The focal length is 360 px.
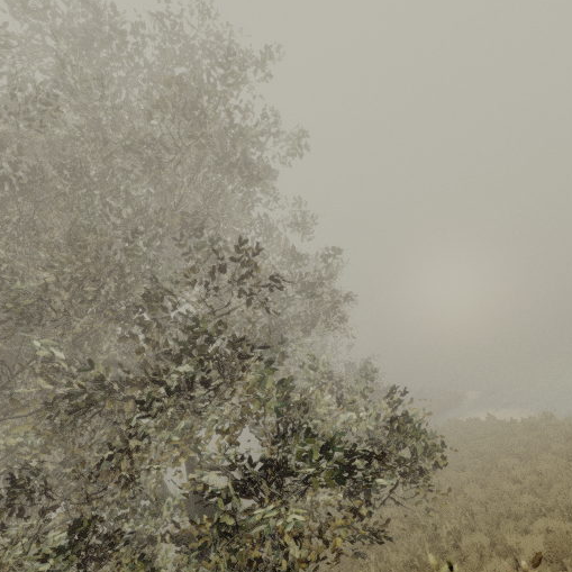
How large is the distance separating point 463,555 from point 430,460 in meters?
3.13

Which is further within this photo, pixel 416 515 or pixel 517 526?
pixel 416 515

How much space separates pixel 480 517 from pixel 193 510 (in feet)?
28.6

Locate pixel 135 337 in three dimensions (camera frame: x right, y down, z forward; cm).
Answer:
(-247, 86, 625)

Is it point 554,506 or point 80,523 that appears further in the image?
point 554,506

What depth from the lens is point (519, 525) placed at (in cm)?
948

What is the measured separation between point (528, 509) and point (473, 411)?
73.7 ft

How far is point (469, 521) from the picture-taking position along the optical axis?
36.0 ft

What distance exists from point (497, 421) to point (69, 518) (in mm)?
21961

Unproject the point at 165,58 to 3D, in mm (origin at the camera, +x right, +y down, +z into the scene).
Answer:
(-2774, -5360, 8695)

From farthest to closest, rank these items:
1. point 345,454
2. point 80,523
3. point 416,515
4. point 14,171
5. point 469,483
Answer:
point 469,483 → point 416,515 → point 14,171 → point 345,454 → point 80,523

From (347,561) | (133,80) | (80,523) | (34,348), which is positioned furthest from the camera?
(347,561)

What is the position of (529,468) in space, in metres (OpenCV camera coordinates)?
(8.70, 6.45, 12.12)

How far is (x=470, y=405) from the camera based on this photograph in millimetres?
33823

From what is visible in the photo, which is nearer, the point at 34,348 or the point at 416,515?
the point at 34,348

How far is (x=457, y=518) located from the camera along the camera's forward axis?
1038 cm

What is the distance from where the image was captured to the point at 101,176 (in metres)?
7.42

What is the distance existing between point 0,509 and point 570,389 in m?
31.5

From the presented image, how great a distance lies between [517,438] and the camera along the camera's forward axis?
16.0m

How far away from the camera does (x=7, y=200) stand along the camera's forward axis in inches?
269
